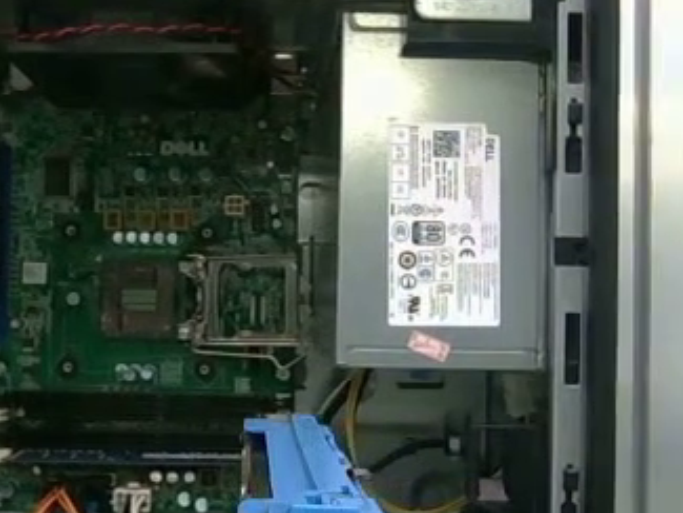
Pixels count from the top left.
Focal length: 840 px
<question>Is the surface at 299,211 at a shallower depth than the surface at 490,247?</question>
<answer>no</answer>
<question>So how far is the surface at 150,324 from the surface at 490,247 (centimeters)? A rough figure will do. Don't use digits.</question>
<answer>twenty centimetres</answer>
<question>Camera-to-surface at 150,324 range (centimeters)? A rough figure will do. Don't use digits.</question>
<answer>forty-four centimetres</answer>
